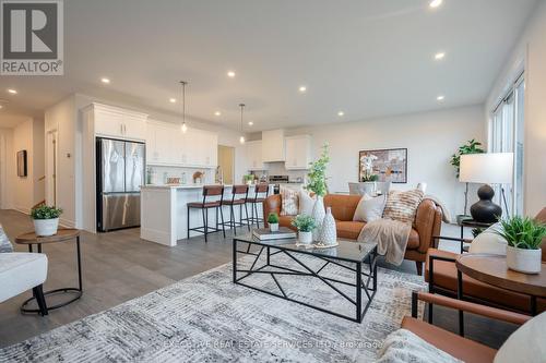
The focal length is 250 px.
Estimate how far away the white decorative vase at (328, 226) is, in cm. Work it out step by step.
Endpoints: (328, 206), (328, 246)
Real size ≈ 35.3 cm
Size in pixels = 246 − 206 = 40 px
Depth = focal length × real size / size in pixels = 250 × 35.3 / 40 = 220.6 cm
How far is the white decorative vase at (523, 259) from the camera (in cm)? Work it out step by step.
Endpoints: (506, 259), (541, 259)
Real size ≈ 17.8 cm
Size in pixels = 541 − 506 = 35 px
Depth = focal length × real size / size in pixels = 250 × 17.8 / 35 = 127.1 cm
